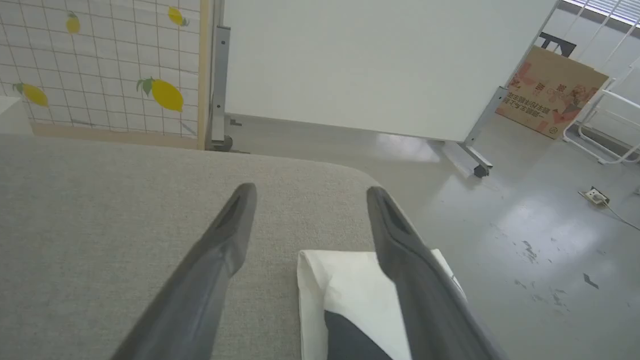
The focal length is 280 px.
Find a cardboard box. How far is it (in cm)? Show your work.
Location: (556, 83)
Edges: (534, 129), (569, 59)
Apparent span = √((569 − 534)² + (129 − 59)²) = 78 px
Real span ≈ 48.5 cm
Distance from the camera = focal length × real span ÷ apparent span = 280 × 48.5 ÷ 78 = 174.1 cm
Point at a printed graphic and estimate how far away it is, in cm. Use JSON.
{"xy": [167, 96], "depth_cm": 72.9}
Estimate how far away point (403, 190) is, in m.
1.004
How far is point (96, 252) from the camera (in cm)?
21.5
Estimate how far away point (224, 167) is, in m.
0.342
